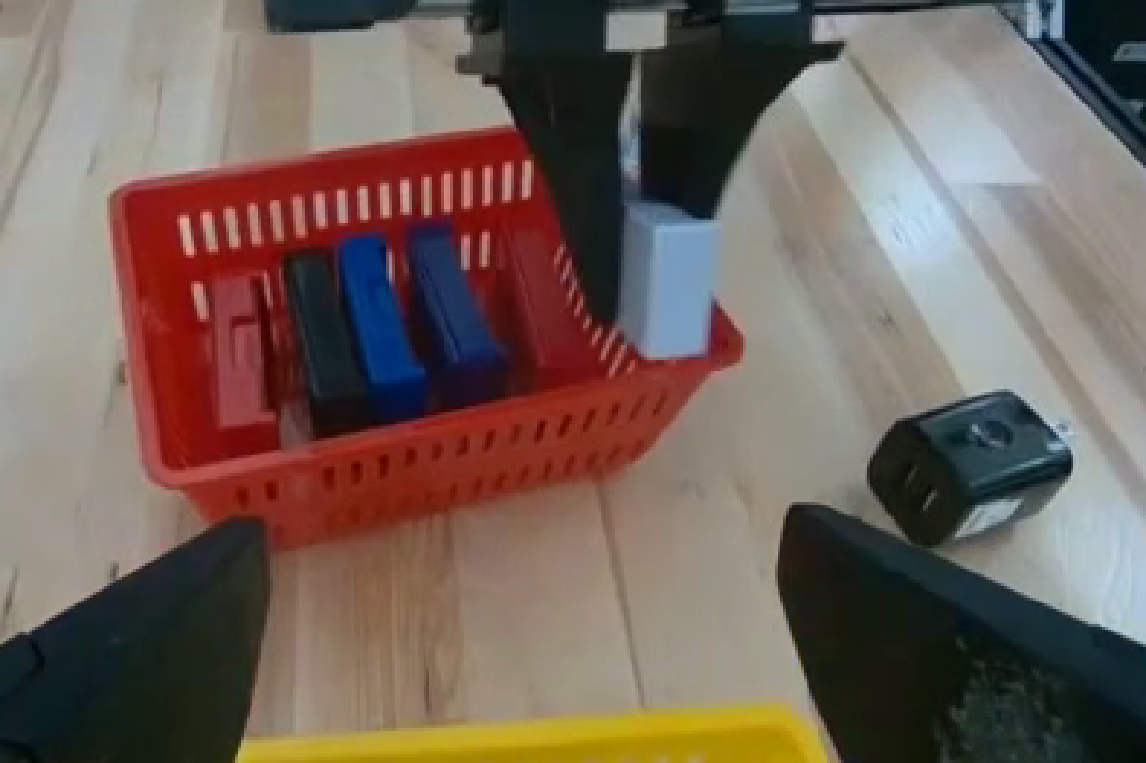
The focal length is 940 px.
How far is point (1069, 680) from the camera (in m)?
0.065
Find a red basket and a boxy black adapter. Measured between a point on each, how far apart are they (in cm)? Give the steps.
Red basket: at (207, 224), depth ~ 28.7 cm
Boxy black adapter: at (970, 468), depth ~ 25.3 cm
Difference in the image plane ~ 22.7 cm
Depth difference = 28.7 - 25.3 = 3.4 cm
Total distance = sqrt(difference in the image plane**2 + depth difference**2) = sqrt(22.7**2 + 3.4**2) = 23.0 cm
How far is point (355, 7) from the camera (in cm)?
19.1
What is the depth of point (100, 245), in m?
0.345
